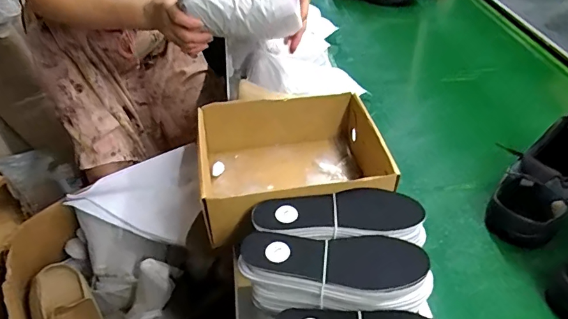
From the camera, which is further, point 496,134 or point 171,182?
point 171,182

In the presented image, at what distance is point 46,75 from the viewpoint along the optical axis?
1.067 meters

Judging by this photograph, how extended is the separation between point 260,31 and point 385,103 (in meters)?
0.354

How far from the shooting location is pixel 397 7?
1.381m

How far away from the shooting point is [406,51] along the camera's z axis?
1.180 m

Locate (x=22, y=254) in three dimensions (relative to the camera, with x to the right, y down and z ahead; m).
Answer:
(-0.588, 0.213, 0.984)

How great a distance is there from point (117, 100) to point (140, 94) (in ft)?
0.354

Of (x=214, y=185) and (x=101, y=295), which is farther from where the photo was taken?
(x=101, y=295)

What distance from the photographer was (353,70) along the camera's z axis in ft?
3.500

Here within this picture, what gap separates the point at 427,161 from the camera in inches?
32.20

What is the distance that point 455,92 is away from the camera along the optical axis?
1023mm

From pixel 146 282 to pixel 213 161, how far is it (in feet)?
1.121

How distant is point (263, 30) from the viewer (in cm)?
75.5

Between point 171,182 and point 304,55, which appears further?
point 171,182

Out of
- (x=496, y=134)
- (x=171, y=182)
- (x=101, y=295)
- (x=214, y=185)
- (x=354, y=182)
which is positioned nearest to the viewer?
(x=354, y=182)

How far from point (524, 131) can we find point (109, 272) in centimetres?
93.1

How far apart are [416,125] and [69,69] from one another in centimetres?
82.3

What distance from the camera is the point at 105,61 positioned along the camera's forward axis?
108.6 cm

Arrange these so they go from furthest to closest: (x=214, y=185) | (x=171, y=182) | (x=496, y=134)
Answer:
(x=171, y=182) → (x=496, y=134) → (x=214, y=185)

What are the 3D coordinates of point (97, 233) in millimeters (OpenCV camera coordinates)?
(-416, 164, 973)

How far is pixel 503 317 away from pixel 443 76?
66.8 centimetres

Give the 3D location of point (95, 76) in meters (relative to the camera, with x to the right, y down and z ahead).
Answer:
(-0.449, -0.198, 1.041)

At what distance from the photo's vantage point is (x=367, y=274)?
484mm
